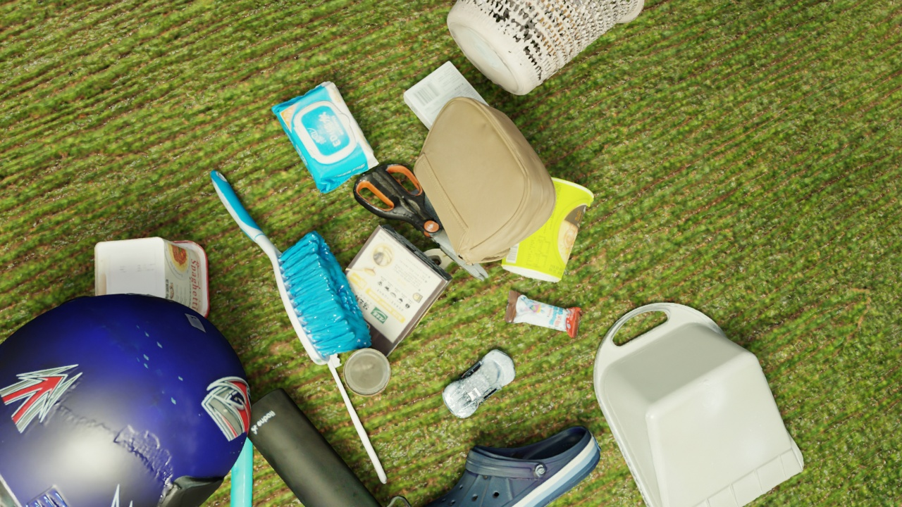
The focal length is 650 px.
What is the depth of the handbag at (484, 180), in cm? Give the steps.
Edge pixels: (443, 106), (535, 232)
True size across the view: about 19.2 cm
Size in pixels = sqrt((535 - 443)^2 + (232 - 106)^2) = 156 px
Distance from the camera = focal length * true size / size in pixels = 650 * 19.2 / 156 = 80.0 cm
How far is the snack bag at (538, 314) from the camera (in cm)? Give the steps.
Edge pixels: (506, 306), (579, 323)
True size across the view: about 9.9 cm
Size in pixels = sqrt((579 - 506)^2 + (323 - 306)^2) = 75 px
Distance from the camera = focal length * true size / size in pixels = 650 * 9.9 / 75 = 85.8 cm
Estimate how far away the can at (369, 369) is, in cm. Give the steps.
Edge pixels: (366, 348), (366, 396)
True size across the view: about 5.7 cm
Size in pixels = 396 - 348 = 48 px
Distance from the camera = focal length * true size / size in pixels = 650 * 5.7 / 48 = 77.2 cm
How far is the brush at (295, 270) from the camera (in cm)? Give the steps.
Edge pixels: (217, 170), (327, 363)
True size across the view: about 27.8 cm
Size in pixels = sqrt((327 - 217)^2 + (363 - 170)^2) = 222 px
Distance from the camera = focal length * true size / size in pixels = 650 * 27.8 / 222 = 81.4 cm
